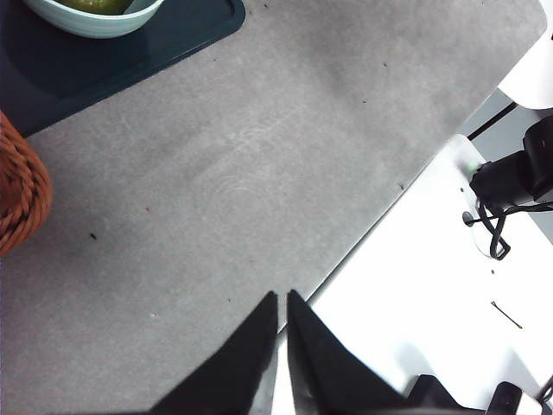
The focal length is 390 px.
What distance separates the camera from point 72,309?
268mm

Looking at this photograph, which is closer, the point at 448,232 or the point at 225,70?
the point at 225,70

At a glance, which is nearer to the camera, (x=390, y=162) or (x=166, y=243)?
(x=166, y=243)

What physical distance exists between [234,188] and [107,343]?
0.513 feet

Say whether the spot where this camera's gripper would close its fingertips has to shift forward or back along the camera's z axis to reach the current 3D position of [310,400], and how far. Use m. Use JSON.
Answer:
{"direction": "back", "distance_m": 0.042}

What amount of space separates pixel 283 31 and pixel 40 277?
1.095 feet

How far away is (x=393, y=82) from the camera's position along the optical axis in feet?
1.619

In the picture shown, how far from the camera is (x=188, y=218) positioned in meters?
0.322

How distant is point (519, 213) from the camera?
1.747 ft

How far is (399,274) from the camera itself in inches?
16.13

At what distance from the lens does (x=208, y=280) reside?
12.45 inches

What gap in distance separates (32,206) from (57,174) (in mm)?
75

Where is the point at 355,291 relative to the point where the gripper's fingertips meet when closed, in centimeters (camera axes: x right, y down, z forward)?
(6.9, 5.1, 25.6)

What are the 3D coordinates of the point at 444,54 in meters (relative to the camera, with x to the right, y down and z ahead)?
(0.230, -0.219, 0.563)

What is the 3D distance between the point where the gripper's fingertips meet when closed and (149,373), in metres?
0.202

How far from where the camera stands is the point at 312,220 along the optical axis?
1.243ft

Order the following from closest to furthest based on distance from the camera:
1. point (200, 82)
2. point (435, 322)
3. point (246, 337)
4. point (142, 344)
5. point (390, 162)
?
point (246, 337) < point (142, 344) < point (200, 82) < point (435, 322) < point (390, 162)

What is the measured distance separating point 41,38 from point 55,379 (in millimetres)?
251

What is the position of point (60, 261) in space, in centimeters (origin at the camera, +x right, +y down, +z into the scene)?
(-15.3, 3.7, 27.2)

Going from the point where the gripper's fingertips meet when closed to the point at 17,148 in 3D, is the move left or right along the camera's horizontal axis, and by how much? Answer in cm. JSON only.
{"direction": "left", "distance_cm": 15.1}

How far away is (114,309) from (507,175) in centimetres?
43.7

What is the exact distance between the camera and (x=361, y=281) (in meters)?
0.386

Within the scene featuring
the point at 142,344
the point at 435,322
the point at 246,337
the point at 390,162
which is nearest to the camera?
the point at 246,337

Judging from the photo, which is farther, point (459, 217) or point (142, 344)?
point (459, 217)

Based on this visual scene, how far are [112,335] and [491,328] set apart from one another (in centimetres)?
39.9

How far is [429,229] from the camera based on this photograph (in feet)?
1.468

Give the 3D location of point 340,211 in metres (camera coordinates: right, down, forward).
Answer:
(0.058, 0.003, 0.397)
